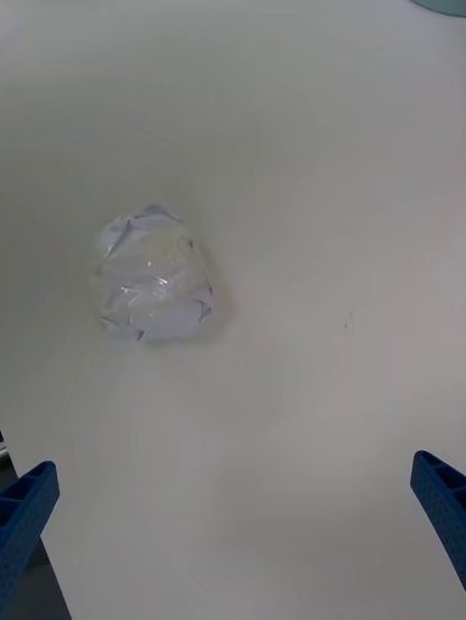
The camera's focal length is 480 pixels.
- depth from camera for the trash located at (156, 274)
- Around 25.8 cm
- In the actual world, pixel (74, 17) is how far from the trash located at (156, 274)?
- Around 24.5 cm
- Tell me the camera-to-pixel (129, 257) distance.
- Around 25.8 cm
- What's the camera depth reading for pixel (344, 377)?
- Around 31.4 cm
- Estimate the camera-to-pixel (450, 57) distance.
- Around 36.2 cm
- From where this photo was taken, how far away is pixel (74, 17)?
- Around 37.1 cm
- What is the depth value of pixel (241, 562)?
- Around 29.1 cm
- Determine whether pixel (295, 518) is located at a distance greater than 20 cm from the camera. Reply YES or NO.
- YES
